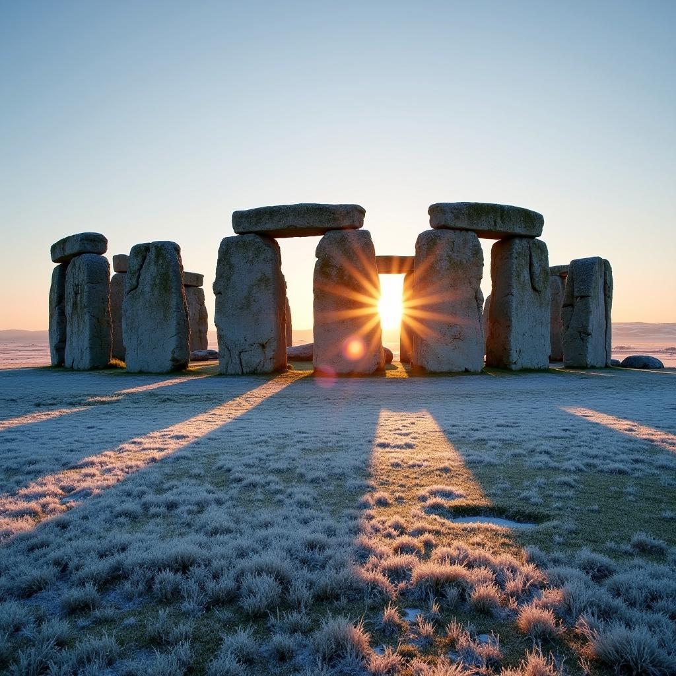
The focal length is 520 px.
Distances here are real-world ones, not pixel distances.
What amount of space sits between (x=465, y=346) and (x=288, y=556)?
11.5m

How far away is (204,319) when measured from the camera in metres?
24.7

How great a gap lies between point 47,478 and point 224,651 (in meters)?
3.05

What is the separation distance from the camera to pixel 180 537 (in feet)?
10.7

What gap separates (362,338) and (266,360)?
2710 millimetres

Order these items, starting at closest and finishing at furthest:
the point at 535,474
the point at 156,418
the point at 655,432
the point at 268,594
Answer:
the point at 268,594 < the point at 535,474 < the point at 655,432 < the point at 156,418

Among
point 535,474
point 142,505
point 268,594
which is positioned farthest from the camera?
point 535,474

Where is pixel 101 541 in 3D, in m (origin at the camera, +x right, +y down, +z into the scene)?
(-1.43, 1.23, 3.12)

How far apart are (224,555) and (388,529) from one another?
107cm

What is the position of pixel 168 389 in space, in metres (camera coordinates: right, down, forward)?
(-3.59, 1.10, 10.92)

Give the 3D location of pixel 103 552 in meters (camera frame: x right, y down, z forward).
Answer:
(-1.36, 1.25, 3.01)

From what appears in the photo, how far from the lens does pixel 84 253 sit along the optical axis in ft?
53.7

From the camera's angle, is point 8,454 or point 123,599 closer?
point 123,599

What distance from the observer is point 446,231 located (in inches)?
535

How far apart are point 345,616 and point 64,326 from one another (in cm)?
1796

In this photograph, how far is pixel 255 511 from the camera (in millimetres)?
3705

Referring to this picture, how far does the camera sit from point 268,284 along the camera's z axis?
13992 mm

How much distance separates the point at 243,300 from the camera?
14.0 metres

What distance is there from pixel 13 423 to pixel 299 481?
484 cm

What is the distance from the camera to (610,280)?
54.4 feet

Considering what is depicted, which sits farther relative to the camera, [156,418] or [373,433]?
[156,418]

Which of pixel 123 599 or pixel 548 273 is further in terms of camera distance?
pixel 548 273

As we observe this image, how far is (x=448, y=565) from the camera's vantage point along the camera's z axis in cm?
277
